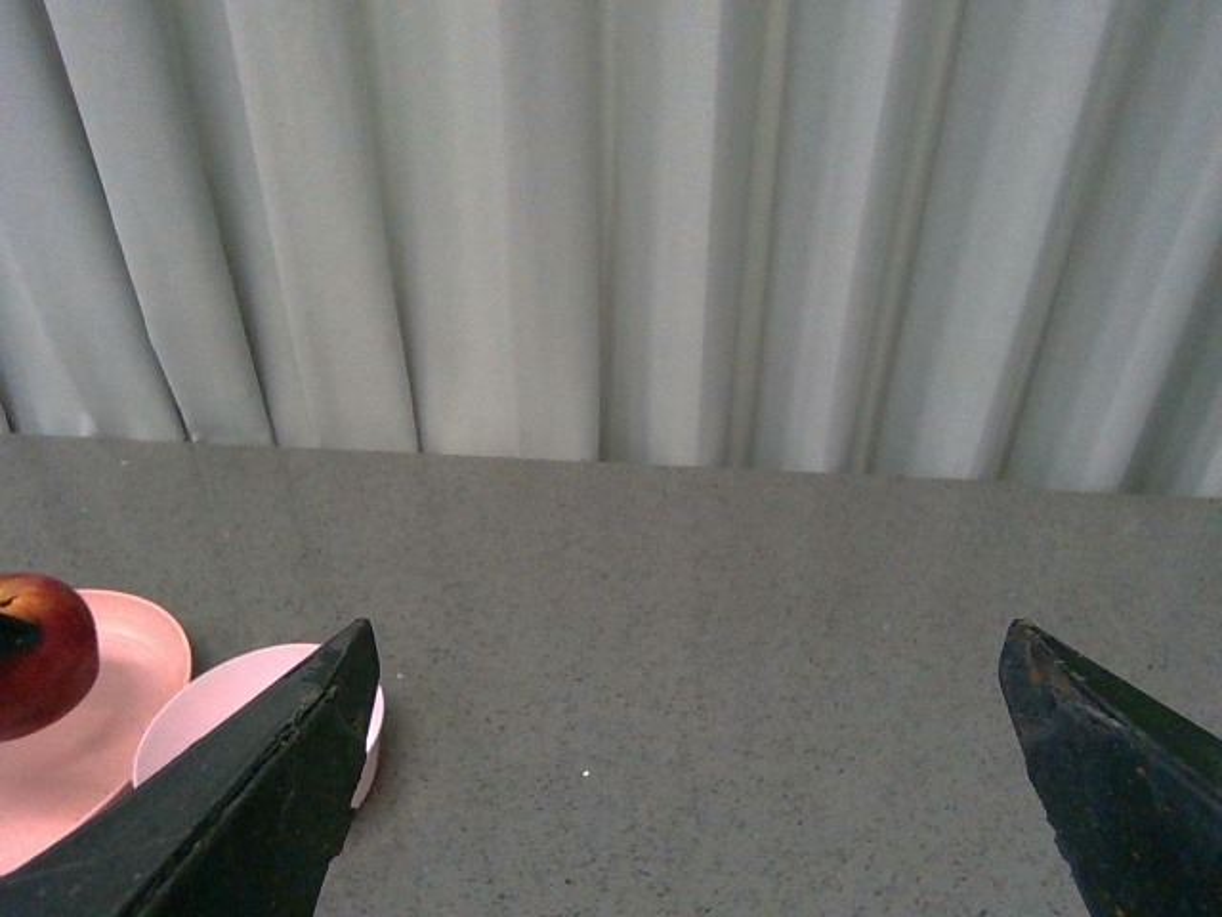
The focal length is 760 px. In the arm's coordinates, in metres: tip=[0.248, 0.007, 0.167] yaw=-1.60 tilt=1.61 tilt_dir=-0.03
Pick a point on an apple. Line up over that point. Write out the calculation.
Apple: at (48, 635)
Spot straight below the gripper: below the picture
Offset right in the picture ≈ -0.297 m
Offset up in the picture ≈ 0.220 m
Picture right, in the arm's axes = (cos(yaw), sin(yaw)) = (cos(-1.60), sin(-1.60)) = (-0.029, -1.000)
Picture up, in the arm's axes = (-sin(yaw), cos(yaw)) = (1.000, -0.029)
Move = offset right · picture right + offset up · picture up = -0.297 · (-0.029, -1.000) + 0.220 · (1.000, -0.029) = (0.229, 0.291) m
Target = tip + move = (0.248, 0.007) + (0.229, 0.291) = (0.477, 0.298) m
Length of the move = √(0.229² + 0.291²) = 0.370 m
Lined up before the move (within 0.02 m)? 0.370 ≥ 0.02, so no
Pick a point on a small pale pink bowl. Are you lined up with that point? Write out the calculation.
Small pale pink bowl: at (226, 686)
Spot straight below the gripper: below the picture
Offset right in the picture ≈ -0.229 m
Offset up in the picture ≈ 0.240 m
Picture right, in the arm's axes = (cos(yaw), sin(yaw)) = (cos(-1.60), sin(-1.60)) = (-0.029, -1.000)
Picture up, in the arm's axes = (-sin(yaw), cos(yaw)) = (1.000, -0.029)
Move = offset right · picture right + offset up · picture up = -0.229 · (-0.029, -1.000) + 0.240 · (1.000, -0.029) = (0.247, 0.222) m
Target = tip + move = (0.248, 0.007) + (0.247, 0.222) = (0.495, 0.229) m
Length of the move = √(0.247² + 0.222²) = 0.332 m
Lined up (within 0.02 m)? 0.332 ≥ 0.02, so no
